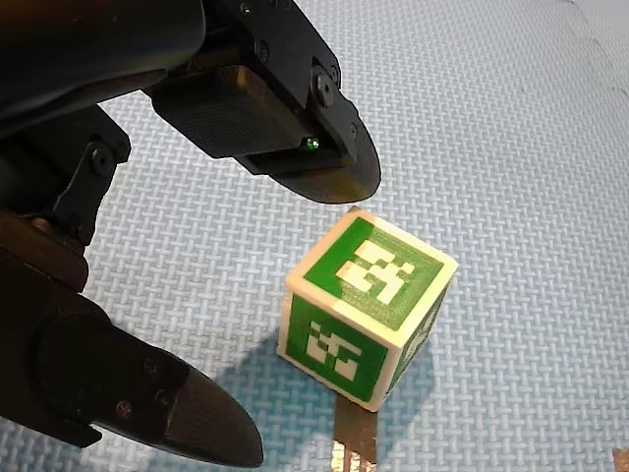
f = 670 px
Query: Which would the camera see as farther away: the surface at x=273, y=279 or the surface at x=574, y=103?
Result: It would be the surface at x=574, y=103.
Query: What is the depth value of the surface at x=389, y=295? A rough figure will do.
Result: Close to 6 in.
Query: Along the viewing direction, how far away is the surface at x=303, y=441? A rough figure will do.
Result: 7 in.
Query: which of the surface at x=105, y=204 and the surface at x=315, y=362 does the camera see from farther away
Result: the surface at x=105, y=204
Query: What is the distance between the camera and the surface at x=598, y=175? A rough figure will do.
Result: The camera is 10 in from the surface at x=598, y=175.
Query: Find the distance between the surface at x=303, y=441 and the surface at x=273, y=279. A rough figure will do.
Result: My estimate is 2 in.
Query: Estimate the true distance between the surface at x=389, y=295 and the surface at x=574, y=103. A rough figure will do.
Result: It's about 8 in.
Query: How far is the surface at x=315, y=362 from the surface at x=598, y=175? A rough figure will do.
Result: That's roughly 7 in.
